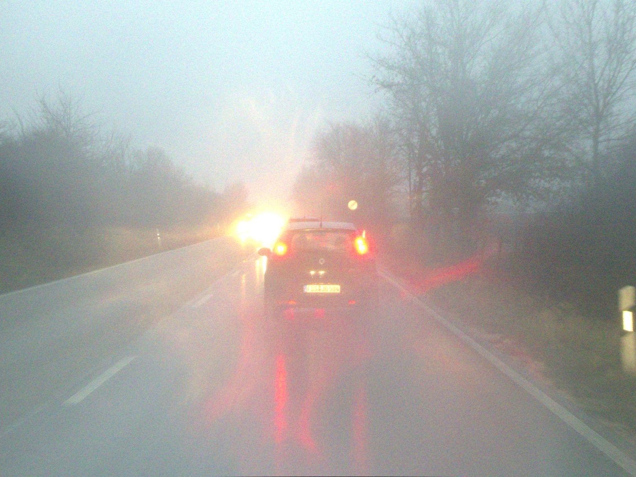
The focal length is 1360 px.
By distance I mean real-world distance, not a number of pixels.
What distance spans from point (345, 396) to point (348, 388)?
0.36ft

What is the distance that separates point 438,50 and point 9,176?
51.9ft

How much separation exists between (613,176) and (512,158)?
56.8 ft

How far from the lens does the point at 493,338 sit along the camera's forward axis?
56.9 ft

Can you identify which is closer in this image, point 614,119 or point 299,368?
point 299,368

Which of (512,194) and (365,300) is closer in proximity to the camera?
(365,300)

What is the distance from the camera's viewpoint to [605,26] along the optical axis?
111 ft

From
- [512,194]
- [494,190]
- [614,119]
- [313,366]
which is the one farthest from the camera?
[494,190]

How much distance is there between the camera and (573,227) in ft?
99.7

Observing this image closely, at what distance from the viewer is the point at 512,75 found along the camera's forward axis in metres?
44.3

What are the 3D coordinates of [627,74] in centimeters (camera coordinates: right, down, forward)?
(754, -396, 3315)

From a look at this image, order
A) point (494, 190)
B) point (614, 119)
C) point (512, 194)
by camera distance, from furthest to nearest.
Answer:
point (494, 190) → point (512, 194) → point (614, 119)

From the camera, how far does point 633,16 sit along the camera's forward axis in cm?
3327

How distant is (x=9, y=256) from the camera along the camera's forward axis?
4045 centimetres

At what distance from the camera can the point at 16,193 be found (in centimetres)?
4693

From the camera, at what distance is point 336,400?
18602 mm

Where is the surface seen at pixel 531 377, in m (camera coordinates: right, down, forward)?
(2.00, 1.29, 12.75)

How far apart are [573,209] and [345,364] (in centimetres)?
1348

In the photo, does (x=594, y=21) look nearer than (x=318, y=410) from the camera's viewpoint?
No

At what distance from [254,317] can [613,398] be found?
295 inches

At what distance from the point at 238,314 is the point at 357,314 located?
1.65 m

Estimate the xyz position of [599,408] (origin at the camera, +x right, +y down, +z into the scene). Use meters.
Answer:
(2.25, 1.35, 10.90)

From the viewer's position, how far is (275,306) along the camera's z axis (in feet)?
61.1
